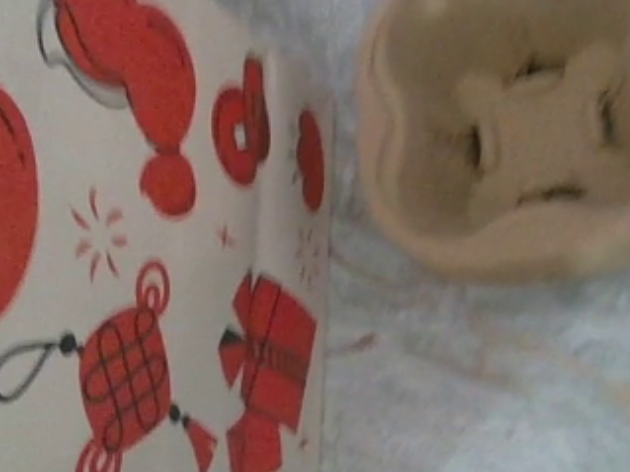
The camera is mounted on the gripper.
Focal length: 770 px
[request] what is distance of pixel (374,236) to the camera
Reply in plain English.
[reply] The range from the camera to pixel (374,236) is 12.3 inches.
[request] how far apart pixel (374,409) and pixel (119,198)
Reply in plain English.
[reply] The actual distance between pixel (374,409) and pixel (119,198) is close to 5.5 inches.
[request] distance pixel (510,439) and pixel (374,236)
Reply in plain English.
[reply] Measured in 3D, the distance from pixel (510,439) to pixel (374,236) is 3.8 inches.
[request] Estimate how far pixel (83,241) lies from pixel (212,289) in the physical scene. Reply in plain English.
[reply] Between pixel (212,289) and pixel (83,241), the distance is 2.3 inches.
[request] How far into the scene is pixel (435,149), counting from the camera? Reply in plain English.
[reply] The photo places pixel (435,149) at a depth of 10.2 inches.
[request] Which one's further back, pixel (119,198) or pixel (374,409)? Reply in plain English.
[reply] Of pixel (119,198) and pixel (374,409), the one sitting further away is pixel (374,409).
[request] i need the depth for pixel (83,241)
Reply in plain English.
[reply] Pixel (83,241) sits 7.6 inches from the camera.
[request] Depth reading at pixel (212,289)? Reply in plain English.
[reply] The depth of pixel (212,289) is 9.6 inches.
